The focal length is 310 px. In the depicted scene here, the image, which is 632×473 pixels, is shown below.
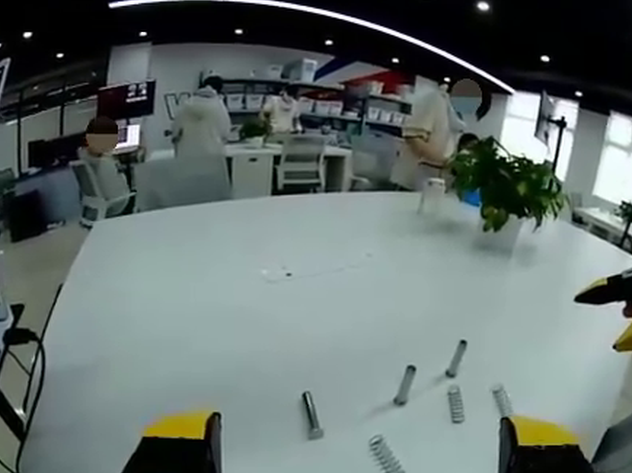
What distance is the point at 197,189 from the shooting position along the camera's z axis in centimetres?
126.8

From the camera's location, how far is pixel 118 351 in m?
0.36

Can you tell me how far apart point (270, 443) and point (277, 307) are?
251 mm

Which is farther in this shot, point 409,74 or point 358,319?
point 409,74

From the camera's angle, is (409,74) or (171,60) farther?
(409,74)

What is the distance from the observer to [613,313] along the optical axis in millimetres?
493

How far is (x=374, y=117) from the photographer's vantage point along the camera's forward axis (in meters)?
5.51

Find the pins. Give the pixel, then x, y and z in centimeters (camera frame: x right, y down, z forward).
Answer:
(404, 384), at (9.4, 16.3, 29.9)

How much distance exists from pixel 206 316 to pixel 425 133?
57.67 inches

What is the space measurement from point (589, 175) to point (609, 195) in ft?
1.77

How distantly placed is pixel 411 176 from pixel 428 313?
4.427 ft

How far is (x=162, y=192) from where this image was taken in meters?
1.15

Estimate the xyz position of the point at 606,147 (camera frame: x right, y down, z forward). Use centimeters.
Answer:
(489.0, -184.6, 340.9)

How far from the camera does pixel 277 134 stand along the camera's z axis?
3.63 metres

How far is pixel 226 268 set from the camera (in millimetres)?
610

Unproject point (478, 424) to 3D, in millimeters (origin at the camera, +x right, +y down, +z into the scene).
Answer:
(184, 217, 271)

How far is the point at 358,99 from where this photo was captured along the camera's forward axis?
4.11m
